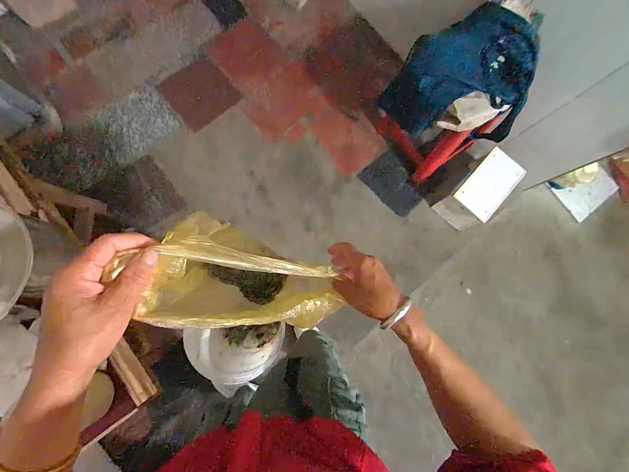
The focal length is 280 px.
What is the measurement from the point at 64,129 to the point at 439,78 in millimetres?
1593

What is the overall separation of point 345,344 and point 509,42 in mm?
1322

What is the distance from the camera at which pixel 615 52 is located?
3.018 feet

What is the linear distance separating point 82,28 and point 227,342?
1662mm

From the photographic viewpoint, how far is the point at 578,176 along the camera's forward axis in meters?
1.315

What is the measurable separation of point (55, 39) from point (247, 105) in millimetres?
988

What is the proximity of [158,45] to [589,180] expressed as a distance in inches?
87.07

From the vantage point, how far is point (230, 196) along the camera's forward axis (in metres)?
1.288

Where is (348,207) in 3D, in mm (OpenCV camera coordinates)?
(167, -140, 1378)

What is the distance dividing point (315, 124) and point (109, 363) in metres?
1.245

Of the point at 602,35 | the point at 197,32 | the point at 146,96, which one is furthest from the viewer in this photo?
the point at 197,32

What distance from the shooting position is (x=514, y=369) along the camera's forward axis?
3.737 ft

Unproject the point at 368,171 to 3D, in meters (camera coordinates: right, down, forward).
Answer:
(0.267, -0.319, 1.397)

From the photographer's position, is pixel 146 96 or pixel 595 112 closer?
pixel 595 112

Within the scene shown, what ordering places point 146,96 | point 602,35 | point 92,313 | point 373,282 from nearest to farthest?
point 92,313
point 373,282
point 602,35
point 146,96

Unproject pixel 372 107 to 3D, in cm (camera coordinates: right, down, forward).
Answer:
(27.2, -60.6, 131.9)

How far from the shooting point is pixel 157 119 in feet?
4.310

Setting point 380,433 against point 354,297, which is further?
point 380,433

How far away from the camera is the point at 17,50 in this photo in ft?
4.322

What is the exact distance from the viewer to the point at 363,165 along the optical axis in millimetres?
1382

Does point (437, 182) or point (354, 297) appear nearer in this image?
point (354, 297)

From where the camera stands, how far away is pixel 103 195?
1.252m

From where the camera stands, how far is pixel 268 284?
1.562 feet
